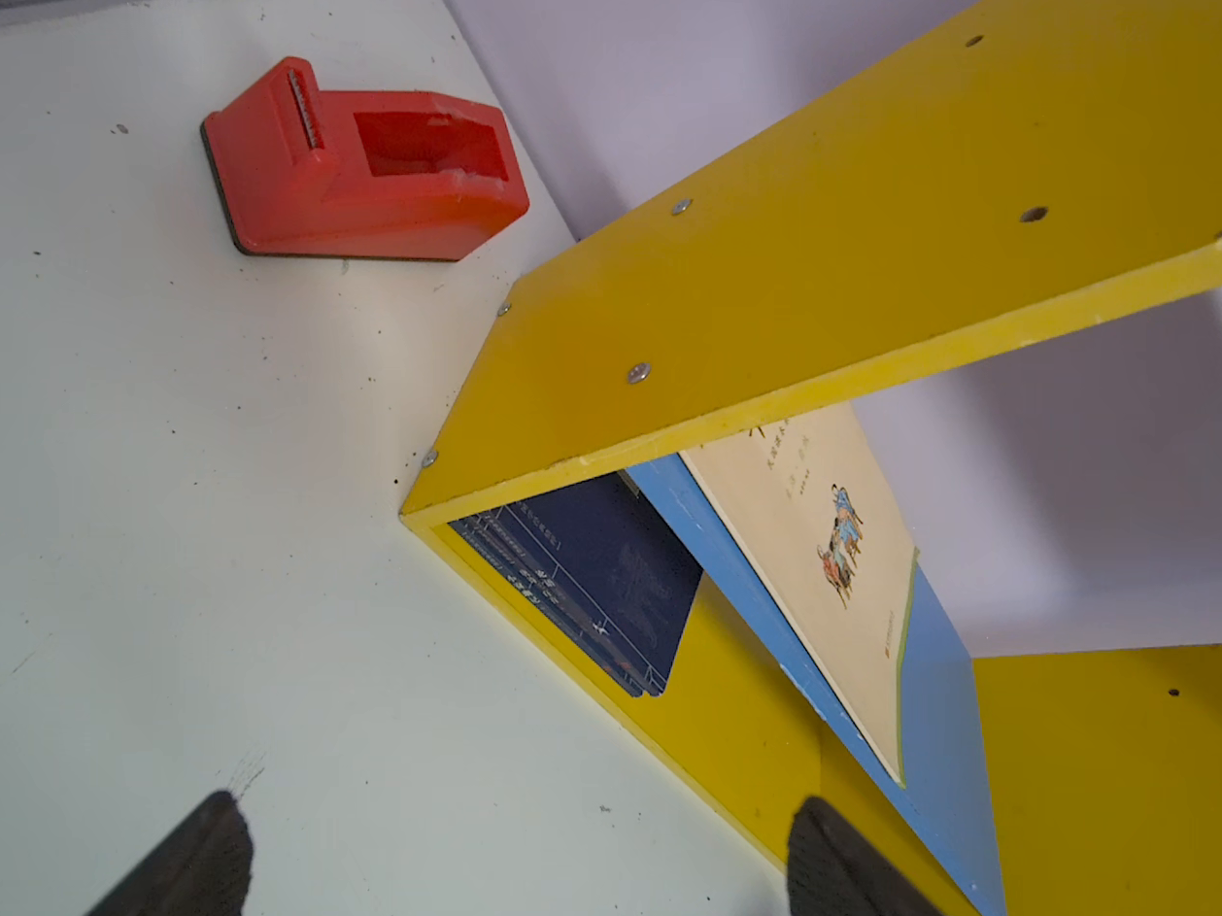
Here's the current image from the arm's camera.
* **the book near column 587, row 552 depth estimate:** 15 in
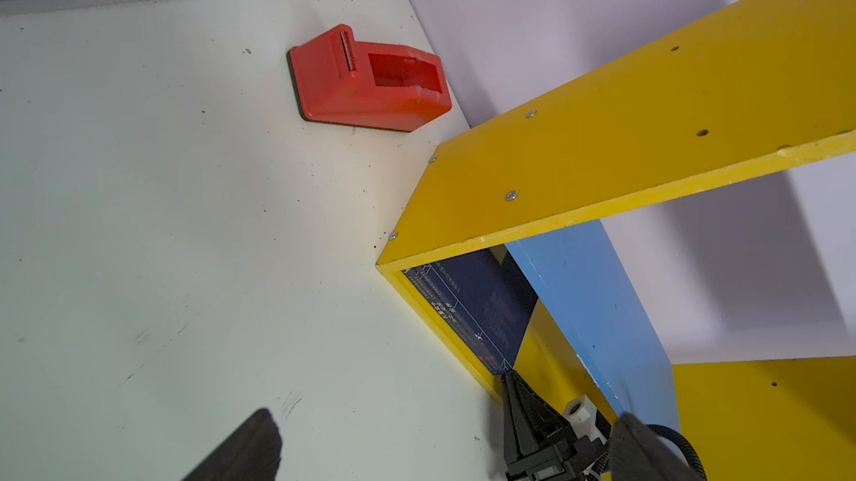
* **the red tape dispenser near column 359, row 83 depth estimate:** 13 in
